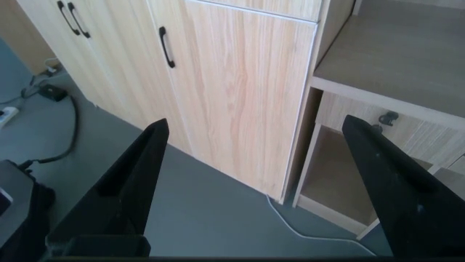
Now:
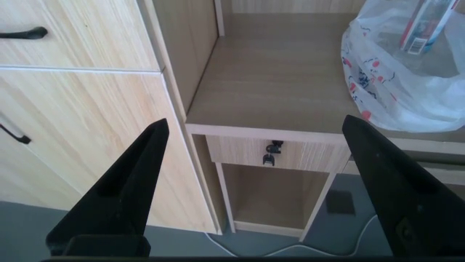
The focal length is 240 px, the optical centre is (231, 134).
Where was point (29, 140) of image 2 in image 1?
[174, 65]
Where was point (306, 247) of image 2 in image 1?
[362, 246]
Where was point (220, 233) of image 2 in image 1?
[281, 203]
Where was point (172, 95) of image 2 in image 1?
[313, 47]
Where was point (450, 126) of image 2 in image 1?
out of view
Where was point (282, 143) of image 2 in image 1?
[398, 116]
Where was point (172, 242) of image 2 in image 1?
[237, 195]
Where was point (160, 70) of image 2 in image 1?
[317, 22]
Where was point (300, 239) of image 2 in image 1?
[358, 237]
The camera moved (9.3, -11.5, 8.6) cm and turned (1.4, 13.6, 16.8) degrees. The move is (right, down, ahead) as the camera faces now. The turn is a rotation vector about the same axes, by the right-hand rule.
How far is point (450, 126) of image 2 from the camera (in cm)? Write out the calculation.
Same point in image 1: out of view, so can't triangulate
Depth by eye ~ 34.3 cm
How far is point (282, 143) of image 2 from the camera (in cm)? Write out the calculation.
Same point in image 1: (398, 116)
Lens distortion: small
With the camera's turn undone = (398, 116) rotated by (-1.4, -13.6, -16.8) degrees = (315, 89)
Parallax in y = 89 - 143 = -54 px
Pixels from centre = 89 - 134 = -45 px
Depth = (focal length * move down - pixels from centre * move ahead) / parallax = (240 * (-11.5) - (-45) * 8.6) / (-54) = (-2760 - (-387)) / (-54) = -2373 / (-54) = 43.9 cm
